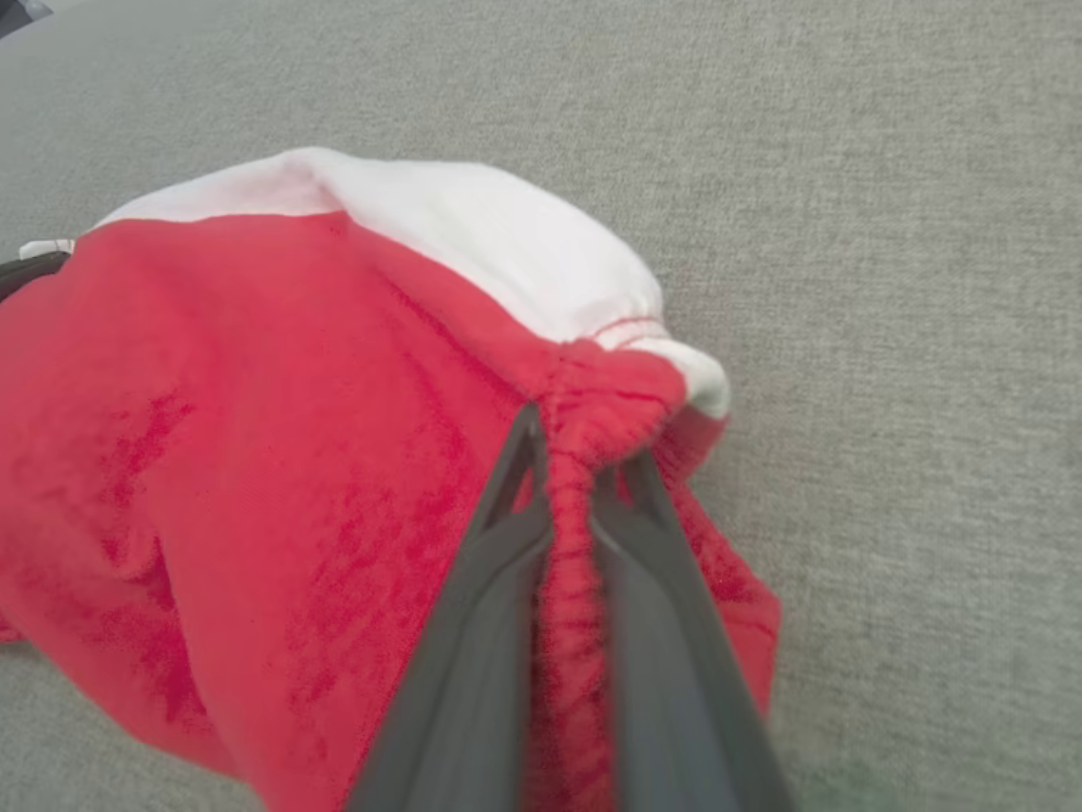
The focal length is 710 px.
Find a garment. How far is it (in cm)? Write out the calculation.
Pixel: (161, 491)
Opposite edges: (200, 762), (458, 164)
Span in the image = sqrt((458 - 200)**2 + (762 - 164)**2) = 651 px
True span ~ 12.4 cm
Distance = focal length * true span / span in the image = 710 * 12.4 / 651 = 13.5 cm
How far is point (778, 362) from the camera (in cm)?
14.1
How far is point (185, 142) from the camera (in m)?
0.28
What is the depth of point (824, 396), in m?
0.14
